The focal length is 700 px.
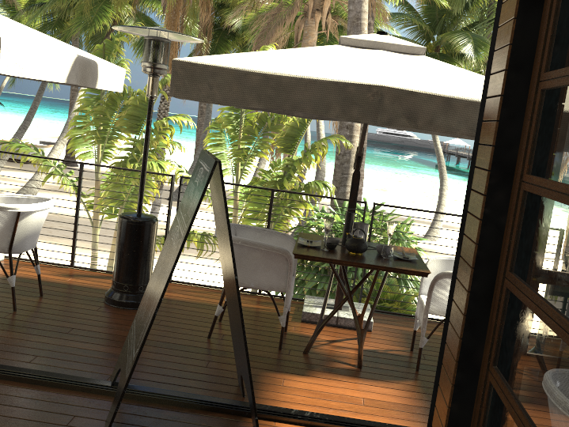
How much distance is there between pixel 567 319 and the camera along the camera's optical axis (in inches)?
94.7

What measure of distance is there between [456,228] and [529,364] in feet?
93.7

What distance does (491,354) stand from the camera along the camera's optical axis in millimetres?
3288

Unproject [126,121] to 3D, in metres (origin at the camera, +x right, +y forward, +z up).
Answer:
(-2.41, 10.73, 1.41)

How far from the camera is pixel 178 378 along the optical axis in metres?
4.24

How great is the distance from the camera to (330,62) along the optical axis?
4.28 m

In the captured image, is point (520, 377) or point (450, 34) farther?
point (450, 34)

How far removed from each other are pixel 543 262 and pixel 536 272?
8cm

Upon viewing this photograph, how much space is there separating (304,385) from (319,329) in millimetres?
713

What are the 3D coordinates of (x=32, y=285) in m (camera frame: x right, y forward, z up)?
(-2.07, 5.79, -0.59)

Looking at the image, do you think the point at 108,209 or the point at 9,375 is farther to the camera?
the point at 108,209

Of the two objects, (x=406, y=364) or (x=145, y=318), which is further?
(x=406, y=364)

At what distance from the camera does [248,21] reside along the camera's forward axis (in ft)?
98.8

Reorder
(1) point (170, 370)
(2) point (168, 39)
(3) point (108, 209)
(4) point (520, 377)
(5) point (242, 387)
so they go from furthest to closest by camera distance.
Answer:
(3) point (108, 209) → (2) point (168, 39) → (1) point (170, 370) → (5) point (242, 387) → (4) point (520, 377)

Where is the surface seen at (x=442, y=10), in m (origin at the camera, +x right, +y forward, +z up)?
(7.21, 31.78, 9.24)

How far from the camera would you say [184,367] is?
4.43m

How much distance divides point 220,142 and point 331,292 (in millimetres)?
3794

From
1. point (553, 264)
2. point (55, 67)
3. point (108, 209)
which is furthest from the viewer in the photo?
point (108, 209)

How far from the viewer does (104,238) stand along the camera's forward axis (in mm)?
18259

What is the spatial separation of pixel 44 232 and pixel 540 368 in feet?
55.6

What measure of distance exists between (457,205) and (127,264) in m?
41.4

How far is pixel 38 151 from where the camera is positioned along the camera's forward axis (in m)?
12.0

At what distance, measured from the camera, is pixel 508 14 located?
3302 mm
